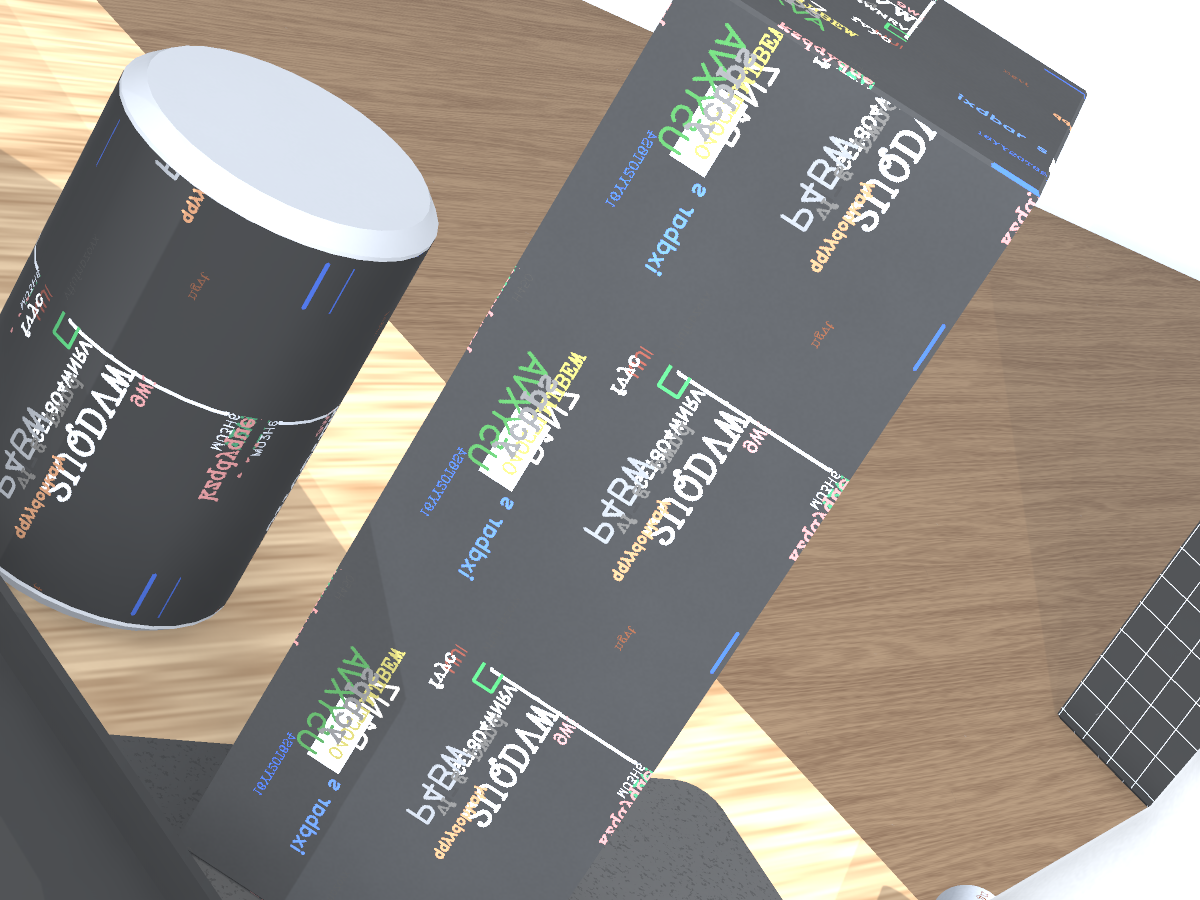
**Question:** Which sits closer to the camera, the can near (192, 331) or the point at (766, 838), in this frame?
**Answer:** the can near (192, 331)

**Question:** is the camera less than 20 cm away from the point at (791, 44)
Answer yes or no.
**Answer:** no

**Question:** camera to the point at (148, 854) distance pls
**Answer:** 60 cm

